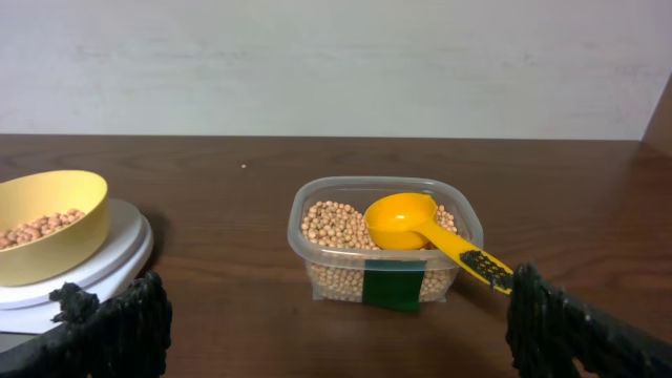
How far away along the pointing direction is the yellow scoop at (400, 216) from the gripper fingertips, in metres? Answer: Approximately 0.186 metres
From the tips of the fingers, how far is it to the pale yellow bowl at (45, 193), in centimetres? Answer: Approximately 36.3 centimetres
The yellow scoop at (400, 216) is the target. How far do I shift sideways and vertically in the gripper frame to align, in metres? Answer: 0.057 metres right / 0.074 metres down
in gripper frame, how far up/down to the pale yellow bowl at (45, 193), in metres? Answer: 0.070 metres down
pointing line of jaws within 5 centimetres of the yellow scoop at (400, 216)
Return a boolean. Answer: False
